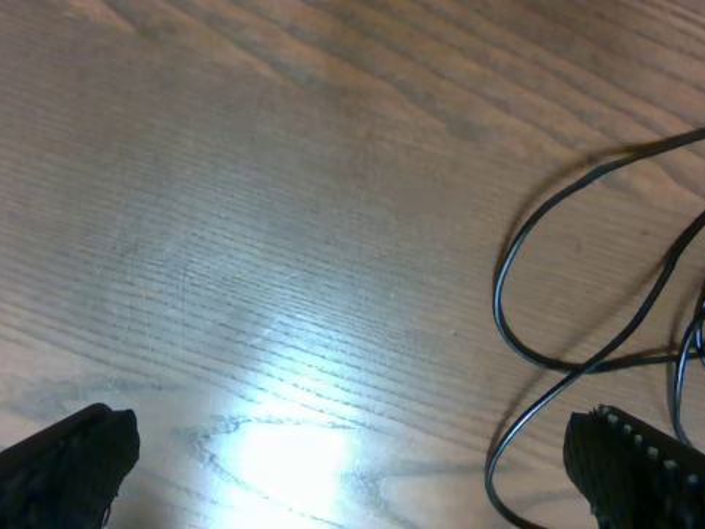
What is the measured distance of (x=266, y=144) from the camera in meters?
0.247

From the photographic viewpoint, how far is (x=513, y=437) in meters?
0.302

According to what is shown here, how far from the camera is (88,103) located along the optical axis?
0.782ft

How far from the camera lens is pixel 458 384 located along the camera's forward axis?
0.951 ft

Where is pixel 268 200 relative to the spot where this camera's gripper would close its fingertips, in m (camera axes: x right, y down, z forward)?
(-0.045, -0.068, 0.160)

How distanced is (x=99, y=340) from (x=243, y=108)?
0.511ft

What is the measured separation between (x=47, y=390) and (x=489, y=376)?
264 millimetres

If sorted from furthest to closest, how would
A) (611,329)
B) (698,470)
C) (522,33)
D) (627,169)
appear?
(611,329) → (627,169) → (522,33) → (698,470)

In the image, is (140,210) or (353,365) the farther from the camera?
(353,365)

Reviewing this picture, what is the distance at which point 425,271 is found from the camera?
0.883ft

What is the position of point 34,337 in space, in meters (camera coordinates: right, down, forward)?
(-0.182, 0.042, 0.271)

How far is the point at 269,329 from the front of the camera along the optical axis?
275 mm

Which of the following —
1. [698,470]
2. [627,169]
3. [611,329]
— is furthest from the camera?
[611,329]

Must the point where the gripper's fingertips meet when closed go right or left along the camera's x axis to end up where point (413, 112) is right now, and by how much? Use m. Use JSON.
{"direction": "right", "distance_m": 0.032}

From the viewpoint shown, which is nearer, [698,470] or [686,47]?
[698,470]

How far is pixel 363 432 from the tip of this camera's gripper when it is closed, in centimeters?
21.4

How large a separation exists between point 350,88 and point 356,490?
245 mm

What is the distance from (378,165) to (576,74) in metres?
0.112

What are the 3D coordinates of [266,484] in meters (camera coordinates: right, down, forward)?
(-0.055, 0.141, 0.305)

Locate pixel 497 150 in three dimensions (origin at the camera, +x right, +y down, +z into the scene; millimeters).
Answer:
(77, -60, 252)

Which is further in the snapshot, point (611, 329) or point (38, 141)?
point (611, 329)

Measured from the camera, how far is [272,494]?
307 mm

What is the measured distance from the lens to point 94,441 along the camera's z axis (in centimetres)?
8.6

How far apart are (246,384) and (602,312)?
21.6 centimetres

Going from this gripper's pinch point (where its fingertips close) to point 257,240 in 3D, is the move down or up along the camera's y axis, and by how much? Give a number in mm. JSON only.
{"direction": "up", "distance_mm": 47}

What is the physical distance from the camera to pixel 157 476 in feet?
0.986

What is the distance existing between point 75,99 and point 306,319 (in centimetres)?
16.4
